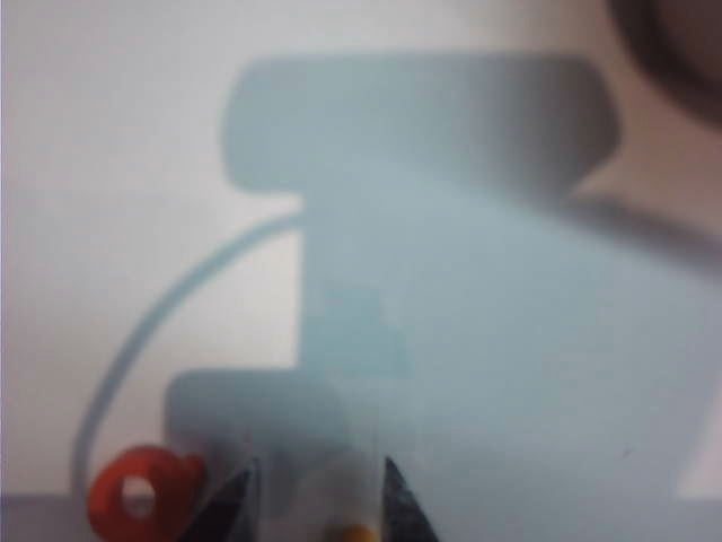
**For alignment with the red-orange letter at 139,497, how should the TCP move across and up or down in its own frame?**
42 millimeters left, 21 millimeters down

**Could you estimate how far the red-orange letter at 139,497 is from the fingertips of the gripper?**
approximately 48 millimeters

